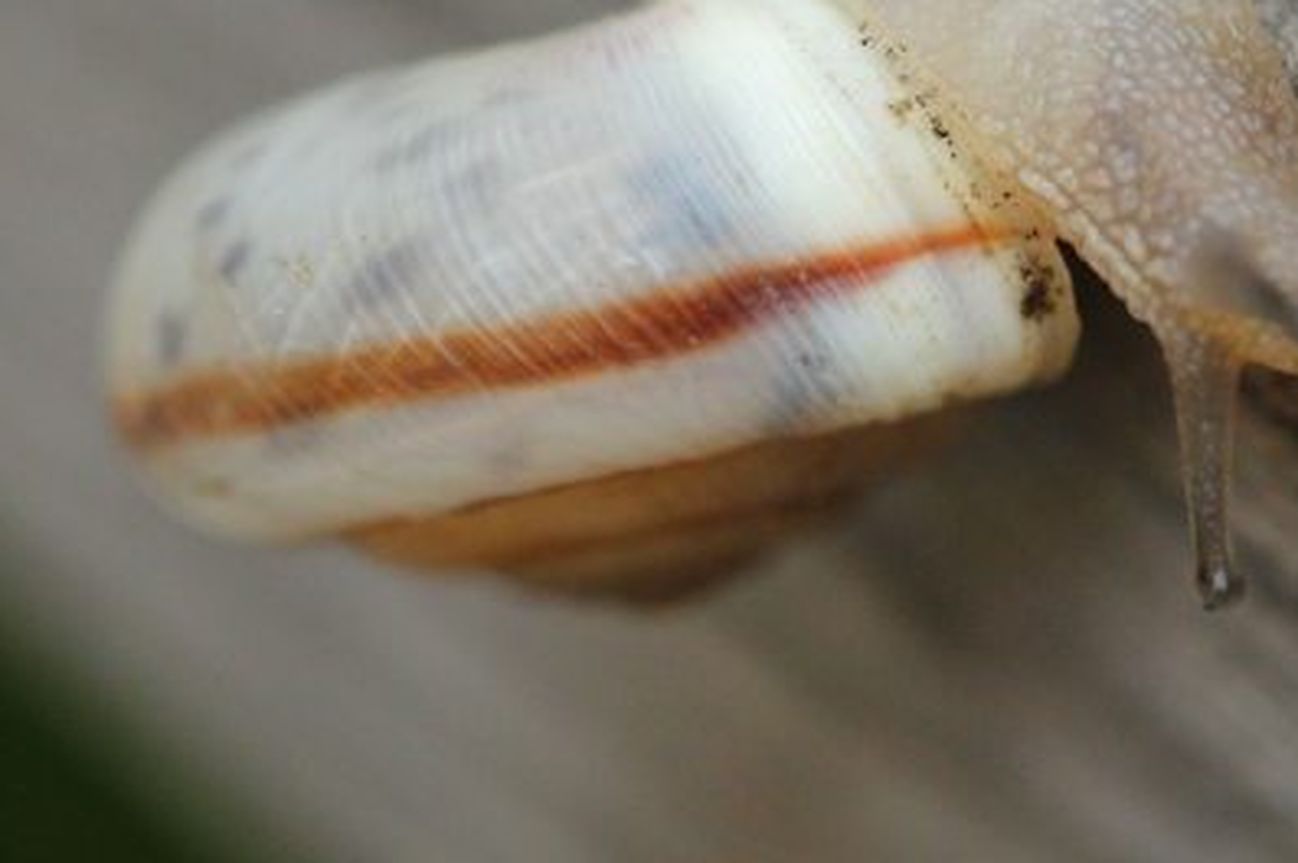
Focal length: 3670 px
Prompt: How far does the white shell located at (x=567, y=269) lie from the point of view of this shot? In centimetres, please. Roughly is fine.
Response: 6 centimetres

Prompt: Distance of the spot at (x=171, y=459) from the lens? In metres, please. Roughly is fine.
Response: 0.07 metres

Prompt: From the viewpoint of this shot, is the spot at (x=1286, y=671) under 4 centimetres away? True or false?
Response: false

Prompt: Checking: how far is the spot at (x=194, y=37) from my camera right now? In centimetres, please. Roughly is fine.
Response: 8 centimetres

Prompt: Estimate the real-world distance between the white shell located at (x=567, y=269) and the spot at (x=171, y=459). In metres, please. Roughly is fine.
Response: 0.01 metres

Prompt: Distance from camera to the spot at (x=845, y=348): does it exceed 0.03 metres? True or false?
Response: true

